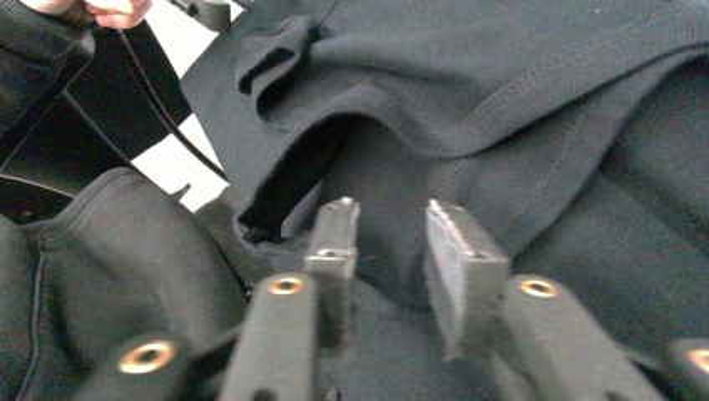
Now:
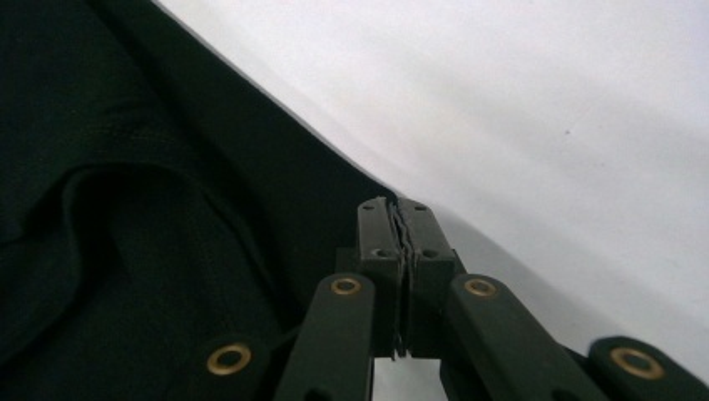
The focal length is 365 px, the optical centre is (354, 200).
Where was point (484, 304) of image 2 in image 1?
on the gripper
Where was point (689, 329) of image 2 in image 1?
out of view
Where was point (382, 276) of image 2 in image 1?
on the gripper
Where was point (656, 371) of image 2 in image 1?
on the gripper
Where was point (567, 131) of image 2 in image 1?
out of view
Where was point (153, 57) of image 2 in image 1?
out of view
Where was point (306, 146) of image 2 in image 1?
out of view
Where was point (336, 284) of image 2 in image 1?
on the gripper
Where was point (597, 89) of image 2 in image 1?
out of view
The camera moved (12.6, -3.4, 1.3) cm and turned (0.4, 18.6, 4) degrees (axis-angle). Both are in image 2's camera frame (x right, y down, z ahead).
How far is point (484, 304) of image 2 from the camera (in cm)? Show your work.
In image 1: it moves with the camera, so can't triangulate
Estimated depth ~ 6.5 cm
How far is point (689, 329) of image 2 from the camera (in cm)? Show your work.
In image 1: out of view, so can't triangulate
Estimated depth ~ 9.1 cm
